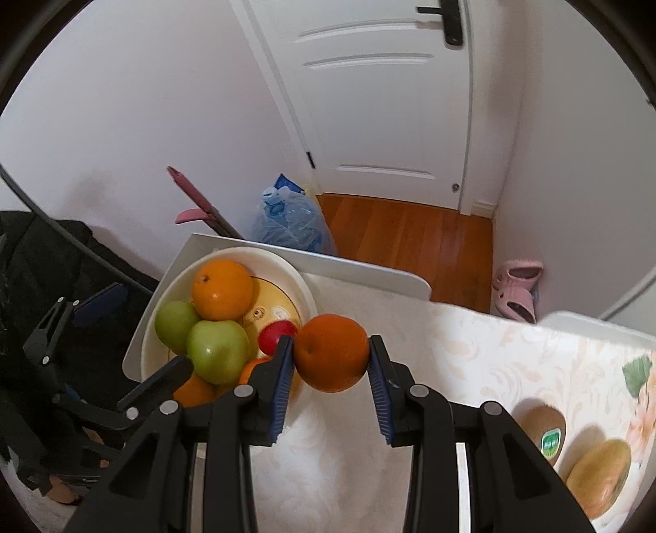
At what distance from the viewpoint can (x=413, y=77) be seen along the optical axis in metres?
0.633

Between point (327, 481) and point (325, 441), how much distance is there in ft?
0.117

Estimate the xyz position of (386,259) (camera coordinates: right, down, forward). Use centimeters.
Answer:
(25.8, -9.0, 109.5)

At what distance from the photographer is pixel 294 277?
20.5 centimetres

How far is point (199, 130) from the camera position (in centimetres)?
63.8

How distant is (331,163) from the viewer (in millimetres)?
1173

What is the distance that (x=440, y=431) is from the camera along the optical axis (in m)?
0.055

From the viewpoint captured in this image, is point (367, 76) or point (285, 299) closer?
point (285, 299)

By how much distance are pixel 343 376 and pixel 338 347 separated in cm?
1.3

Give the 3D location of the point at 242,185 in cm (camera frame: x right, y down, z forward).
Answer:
(-33.8, -37.1, 90.2)

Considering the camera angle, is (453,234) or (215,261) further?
(453,234)

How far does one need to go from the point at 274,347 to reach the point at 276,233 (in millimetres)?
649

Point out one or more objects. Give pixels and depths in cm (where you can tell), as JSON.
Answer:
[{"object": "bowl", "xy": [306, 293], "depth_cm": 19.5}, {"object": "tablecloth", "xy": [349, 472], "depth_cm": 14.8}, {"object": "kiwi", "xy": [543, 433]}]

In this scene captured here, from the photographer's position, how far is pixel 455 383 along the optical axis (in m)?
0.162

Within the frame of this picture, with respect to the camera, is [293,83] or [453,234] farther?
[453,234]

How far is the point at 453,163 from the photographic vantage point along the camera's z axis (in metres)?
0.896

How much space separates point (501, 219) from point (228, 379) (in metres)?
1.146

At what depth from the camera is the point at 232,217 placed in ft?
2.956
